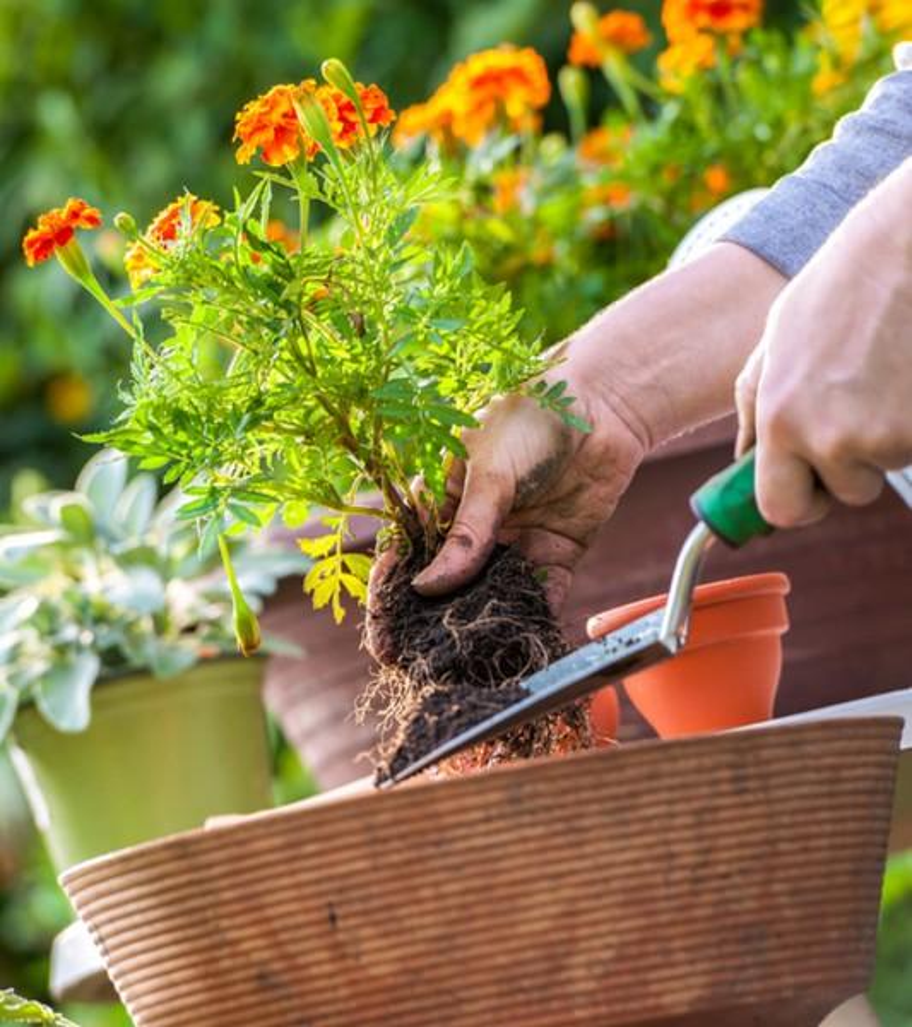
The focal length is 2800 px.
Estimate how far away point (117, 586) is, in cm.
196.9
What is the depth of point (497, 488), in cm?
132.7
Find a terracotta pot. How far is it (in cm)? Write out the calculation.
Pixel: (714, 658)
Opposite edges: (644, 716), (787, 593)
Size in pixels = sqrt((787 - 644)^2 + (716 - 593)^2) = 189 px
Real size: about 9.2 cm
Depth = focal length * real size / size in pixels = 2800 * 9.2 / 189 = 136.3 cm
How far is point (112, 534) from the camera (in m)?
2.043
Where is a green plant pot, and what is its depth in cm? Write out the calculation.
Pixel: (146, 759)
Opposite edges: (29, 803), (262, 714)
Size in pixels = sqrt((262 - 29)^2 + (803 - 714)^2) = 249 px
Real size: about 16.9 cm
Depth = focal length * real size / size in pixels = 2800 * 16.9 / 249 = 190.0 cm
